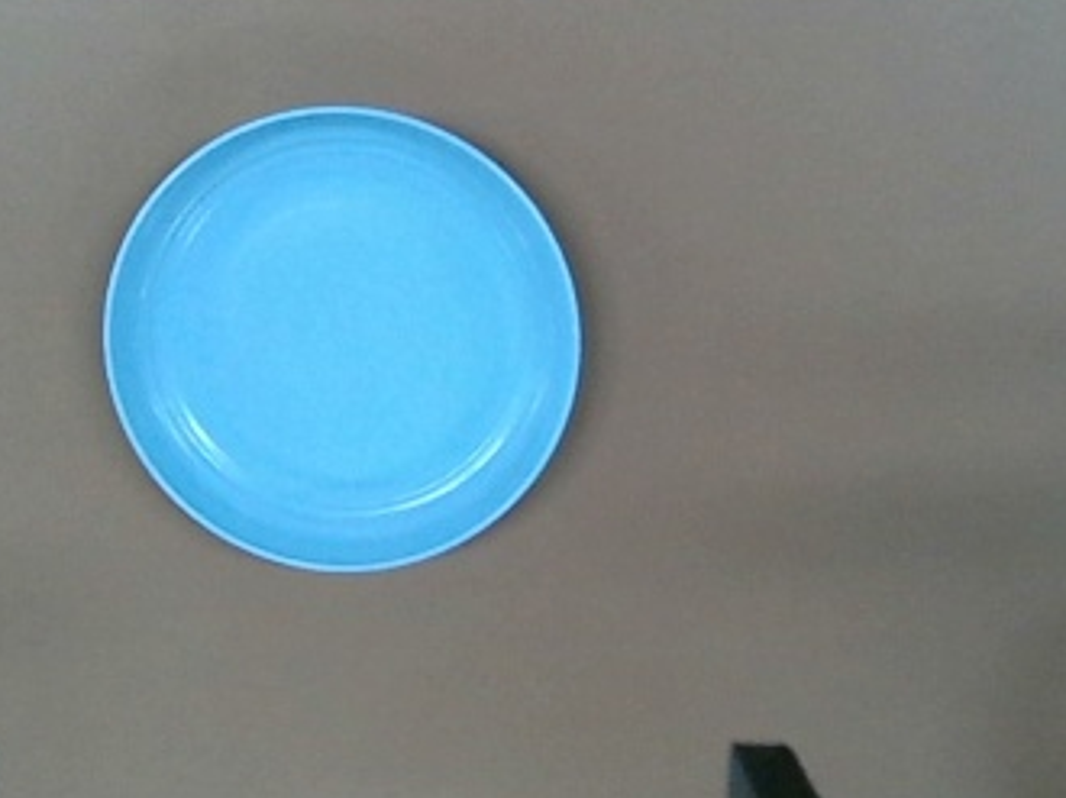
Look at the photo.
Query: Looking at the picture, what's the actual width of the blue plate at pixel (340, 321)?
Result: 0.202 m
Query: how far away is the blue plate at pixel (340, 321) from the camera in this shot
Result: 0.542 m
